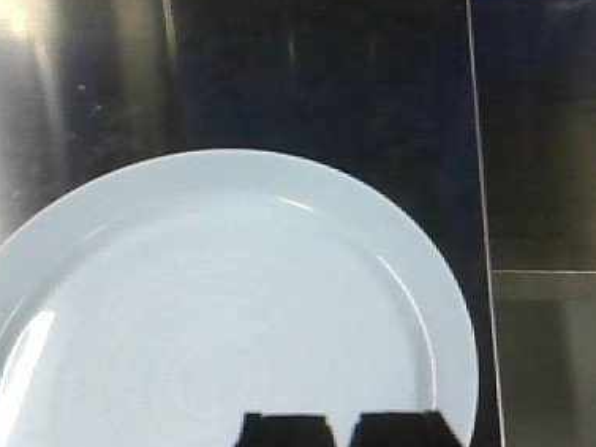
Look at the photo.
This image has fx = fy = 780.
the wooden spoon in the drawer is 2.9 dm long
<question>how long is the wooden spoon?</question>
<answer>the wooden spoon is 2.9 dm long.</answer>
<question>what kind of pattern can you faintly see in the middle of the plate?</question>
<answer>there are faint circular rings in the middle of it.</answer>
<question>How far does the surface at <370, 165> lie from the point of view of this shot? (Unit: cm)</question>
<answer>33.4</answer>
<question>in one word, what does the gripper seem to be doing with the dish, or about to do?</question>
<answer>grasping</answer>
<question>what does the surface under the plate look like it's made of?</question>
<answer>it looks like shiny metal, maybe stainless steel.</answer>
